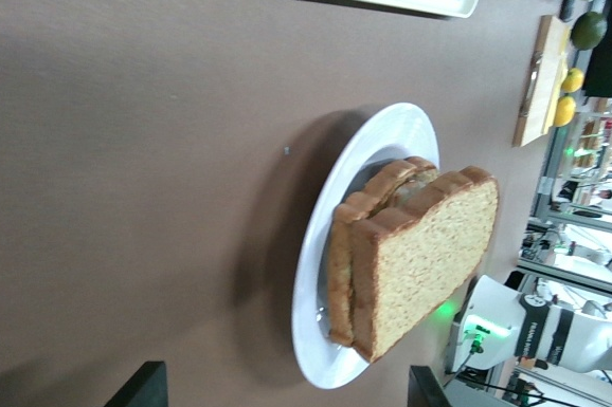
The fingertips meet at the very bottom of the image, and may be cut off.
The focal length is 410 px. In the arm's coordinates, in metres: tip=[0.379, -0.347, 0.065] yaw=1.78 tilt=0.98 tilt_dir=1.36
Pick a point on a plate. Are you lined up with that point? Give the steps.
Plate: pixel (400, 132)
Spot straight below the gripper: (174, 323)
Gap right in the picture ≈ 0.178 m
Gap up in the picture ≈ 0.068 m
Picture right, in the arm's axes = (cos(yaw), sin(yaw)) = (cos(1.78), sin(1.78)) = (-0.208, 0.978)
Picture up, in the arm's axes = (-sin(yaw), cos(yaw)) = (-0.978, -0.208)
Move = gap right × picture right + gap up × picture up = 0.178 × (-0.208, 0.978) + 0.068 × (-0.978, -0.208) = (-0.104, 0.160) m
Target = tip + move = (0.379, -0.347) + (-0.104, 0.160) = (0.275, -0.187) m
Length of the move = √((-0.104)² + 0.160²) = 0.191 m
Lined up (within 0.02 m)? 0.191 ≥ 0.02, so no
